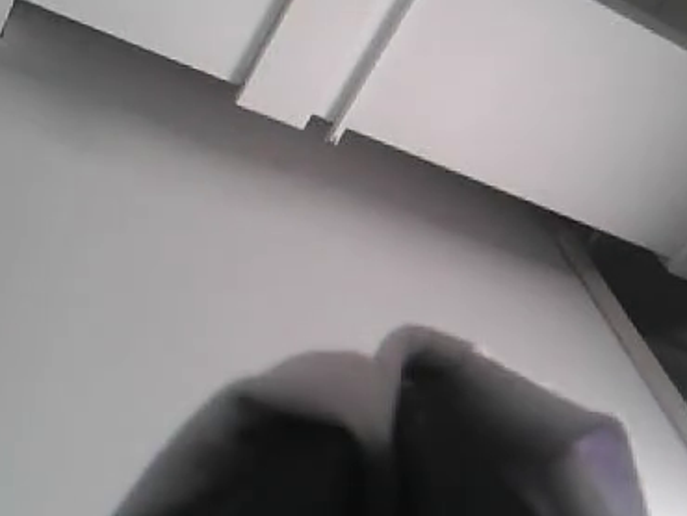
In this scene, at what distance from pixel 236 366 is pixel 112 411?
0.203 metres

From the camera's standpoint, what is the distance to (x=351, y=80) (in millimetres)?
1496

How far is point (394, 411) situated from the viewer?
104 millimetres

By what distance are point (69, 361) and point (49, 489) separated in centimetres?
16.3

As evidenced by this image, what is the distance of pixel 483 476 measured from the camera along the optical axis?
8.9 centimetres

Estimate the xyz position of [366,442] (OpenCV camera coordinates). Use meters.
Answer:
(0.003, 0.020, 0.102)

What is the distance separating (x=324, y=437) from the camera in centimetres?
9.7

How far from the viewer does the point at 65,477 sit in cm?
90.1

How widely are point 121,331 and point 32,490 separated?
0.823 ft

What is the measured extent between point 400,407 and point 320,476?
0.018 meters

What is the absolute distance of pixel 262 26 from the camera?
1.381m

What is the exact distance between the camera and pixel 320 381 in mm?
110

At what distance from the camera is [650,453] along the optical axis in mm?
1668

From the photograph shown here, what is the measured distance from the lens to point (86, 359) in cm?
102.2

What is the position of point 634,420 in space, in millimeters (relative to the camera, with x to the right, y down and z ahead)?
(543, 302, 1727)

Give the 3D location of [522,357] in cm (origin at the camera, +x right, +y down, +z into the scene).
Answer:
(31.8, 17.6, 163.2)

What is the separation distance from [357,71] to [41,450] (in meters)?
0.819
